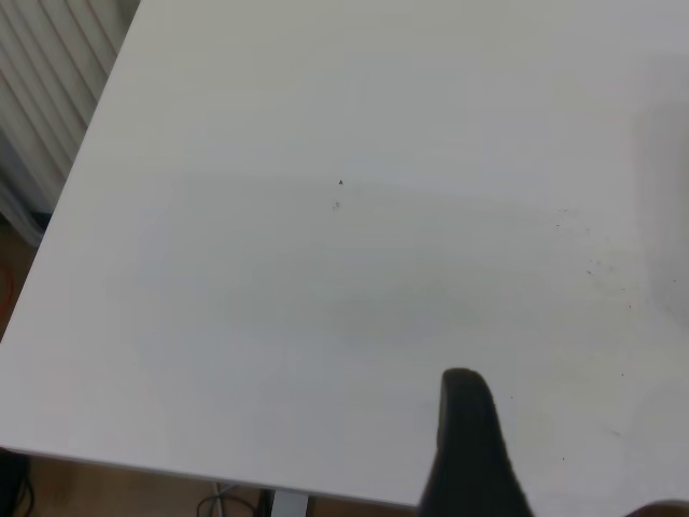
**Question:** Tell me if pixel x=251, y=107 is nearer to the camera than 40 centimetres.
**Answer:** No.

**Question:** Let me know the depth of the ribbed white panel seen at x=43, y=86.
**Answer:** 90.5 centimetres.

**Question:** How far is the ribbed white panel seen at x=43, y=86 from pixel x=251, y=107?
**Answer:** 50.9 centimetres.

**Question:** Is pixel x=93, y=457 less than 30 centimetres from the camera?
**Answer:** No.

